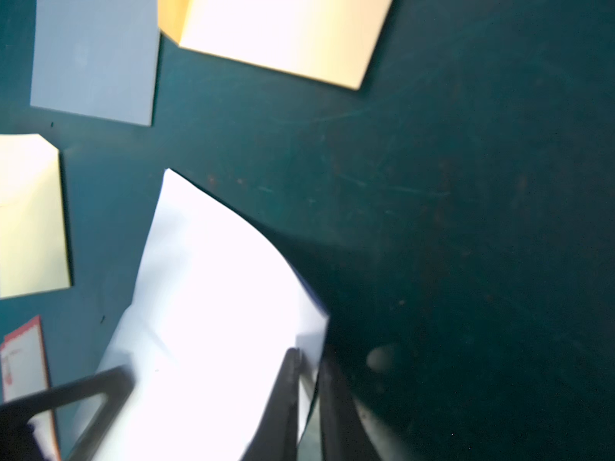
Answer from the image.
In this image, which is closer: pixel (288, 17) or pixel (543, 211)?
Pixel (543, 211).
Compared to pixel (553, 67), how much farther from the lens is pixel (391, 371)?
2.5 cm.
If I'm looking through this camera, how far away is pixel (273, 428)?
6.7 cm.
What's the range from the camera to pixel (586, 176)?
6.5 cm.
